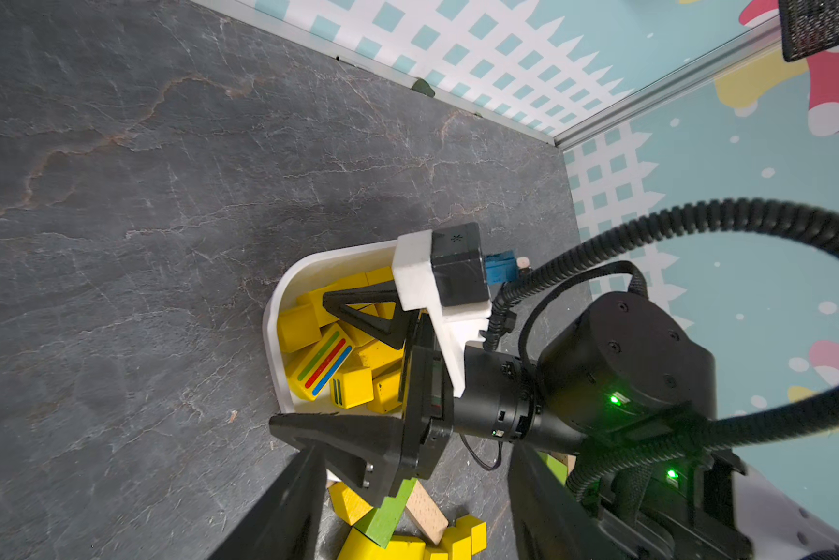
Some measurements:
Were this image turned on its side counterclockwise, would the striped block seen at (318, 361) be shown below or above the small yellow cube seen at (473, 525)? Below
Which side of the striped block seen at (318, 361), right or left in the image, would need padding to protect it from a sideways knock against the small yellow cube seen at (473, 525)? Right
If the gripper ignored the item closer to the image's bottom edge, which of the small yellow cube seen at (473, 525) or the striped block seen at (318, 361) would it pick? The striped block
